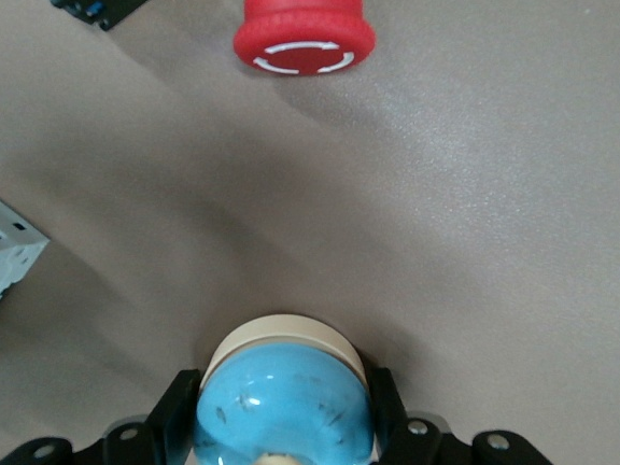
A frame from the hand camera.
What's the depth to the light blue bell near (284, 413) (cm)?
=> 11.8 cm
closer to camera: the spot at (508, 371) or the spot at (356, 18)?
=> the spot at (356, 18)
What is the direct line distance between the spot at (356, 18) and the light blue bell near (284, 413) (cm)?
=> 10.8 cm
